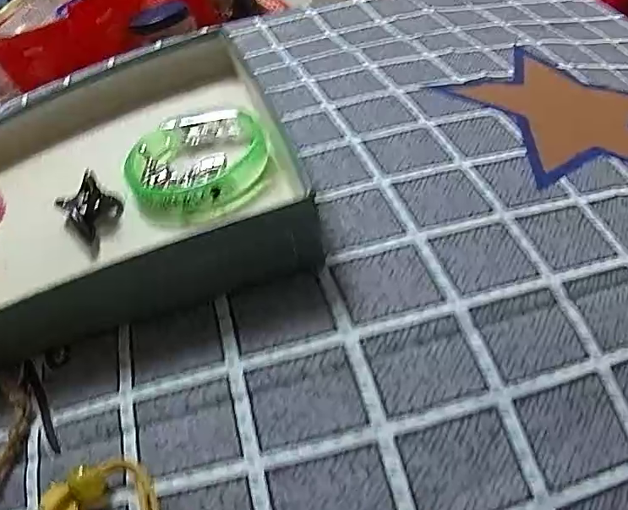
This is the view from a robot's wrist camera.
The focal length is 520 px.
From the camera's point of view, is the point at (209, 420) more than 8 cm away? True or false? True.
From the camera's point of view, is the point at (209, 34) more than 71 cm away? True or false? False.
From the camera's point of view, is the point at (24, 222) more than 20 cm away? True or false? True.
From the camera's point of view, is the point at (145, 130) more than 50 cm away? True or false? False.
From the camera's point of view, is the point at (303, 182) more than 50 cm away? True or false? False.
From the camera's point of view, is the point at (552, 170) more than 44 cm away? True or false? False.
